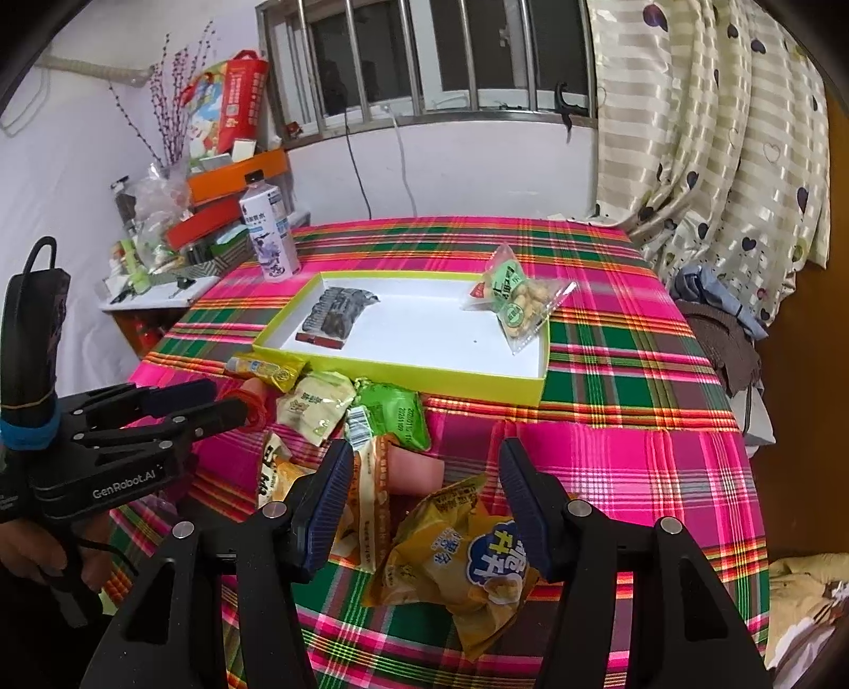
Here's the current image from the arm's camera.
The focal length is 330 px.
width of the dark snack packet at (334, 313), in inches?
3.1 inches
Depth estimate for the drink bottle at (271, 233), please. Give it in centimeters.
42.3 centimeters
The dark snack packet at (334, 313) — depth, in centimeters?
34.4 centimeters
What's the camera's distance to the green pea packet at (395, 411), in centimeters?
22.2 centimeters
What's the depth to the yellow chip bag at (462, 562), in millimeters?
121 millimeters
